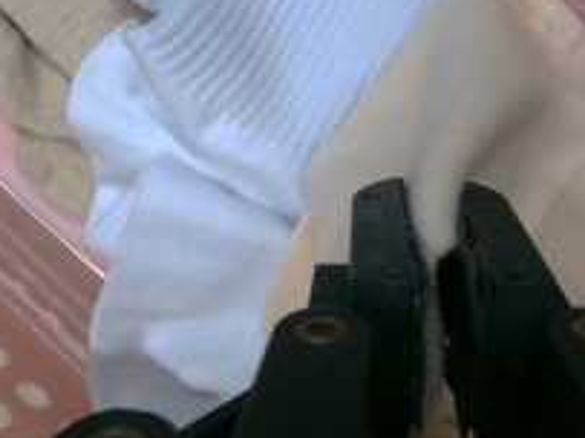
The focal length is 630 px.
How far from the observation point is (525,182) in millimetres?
134

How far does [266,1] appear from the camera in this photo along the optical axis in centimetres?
15.7

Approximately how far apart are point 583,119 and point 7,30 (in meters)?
0.152

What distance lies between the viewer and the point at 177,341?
0.561ft

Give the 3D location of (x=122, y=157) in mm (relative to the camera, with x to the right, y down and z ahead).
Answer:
(-42, -16, 164)

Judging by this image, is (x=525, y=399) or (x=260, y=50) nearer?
(x=525, y=399)

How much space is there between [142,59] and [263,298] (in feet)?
0.215

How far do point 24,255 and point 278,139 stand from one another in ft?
0.287

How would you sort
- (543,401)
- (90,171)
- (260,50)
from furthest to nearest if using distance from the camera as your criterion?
(90,171) → (260,50) → (543,401)

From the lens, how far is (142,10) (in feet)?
0.533

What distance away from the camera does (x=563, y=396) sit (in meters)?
0.063

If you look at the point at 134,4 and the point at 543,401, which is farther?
the point at 134,4

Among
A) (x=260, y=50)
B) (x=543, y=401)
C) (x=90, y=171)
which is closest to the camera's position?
(x=543, y=401)

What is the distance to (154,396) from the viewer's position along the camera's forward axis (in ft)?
0.561

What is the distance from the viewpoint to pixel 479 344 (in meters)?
0.075

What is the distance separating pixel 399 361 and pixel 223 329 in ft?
0.313

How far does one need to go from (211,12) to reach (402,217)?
8.4 cm

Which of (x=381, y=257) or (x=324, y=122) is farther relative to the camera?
(x=324, y=122)

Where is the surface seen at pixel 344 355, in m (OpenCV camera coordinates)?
(0.006, 0.015, 0.068)

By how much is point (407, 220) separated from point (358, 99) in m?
0.069

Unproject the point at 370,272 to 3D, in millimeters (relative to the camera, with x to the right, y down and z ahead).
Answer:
(10, 7, 79)

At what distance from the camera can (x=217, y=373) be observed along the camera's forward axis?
17.1cm

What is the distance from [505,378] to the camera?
2.96 inches
